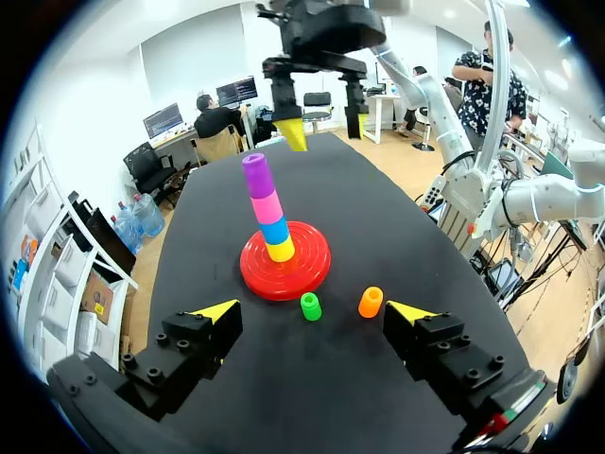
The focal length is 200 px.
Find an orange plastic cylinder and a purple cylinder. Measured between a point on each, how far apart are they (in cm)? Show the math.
Orange plastic cylinder: pixel (371, 302), depth ≈ 25.0 cm
Purple cylinder: pixel (259, 179), depth ≈ 24.5 cm
Gap across the image ≈ 22.0 cm
Depth gap = 25.0 - 24.5 = 0.5 cm
Distance = √(gap across the image² + depth gap²) = √(22.0² + 0.5²) = 22.0 cm
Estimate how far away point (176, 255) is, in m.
0.417
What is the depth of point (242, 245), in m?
0.420
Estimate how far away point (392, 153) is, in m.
2.080
